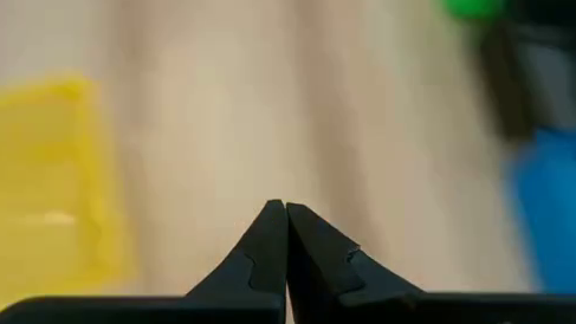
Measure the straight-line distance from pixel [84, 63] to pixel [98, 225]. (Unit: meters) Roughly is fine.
Best guess: 0.11 m.
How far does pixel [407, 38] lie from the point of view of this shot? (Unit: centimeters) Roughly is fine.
Roughly 31 cm from the viewpoint.
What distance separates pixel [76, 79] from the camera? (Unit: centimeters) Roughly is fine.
Looks like 25 cm.
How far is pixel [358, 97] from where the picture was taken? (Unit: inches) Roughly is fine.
About 12 in.
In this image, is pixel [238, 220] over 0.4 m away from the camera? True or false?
False
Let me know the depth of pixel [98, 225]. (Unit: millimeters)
Estimated at 233 mm.
